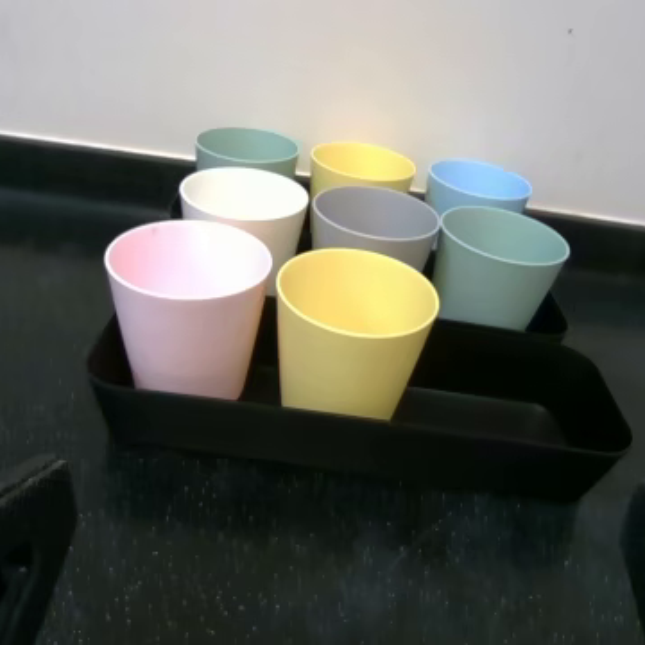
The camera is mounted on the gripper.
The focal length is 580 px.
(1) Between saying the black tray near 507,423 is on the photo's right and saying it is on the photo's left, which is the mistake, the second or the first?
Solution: the second
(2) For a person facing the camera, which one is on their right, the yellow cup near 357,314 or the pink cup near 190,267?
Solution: the pink cup
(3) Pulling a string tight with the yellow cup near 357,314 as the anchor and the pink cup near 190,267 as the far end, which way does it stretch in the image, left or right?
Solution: left
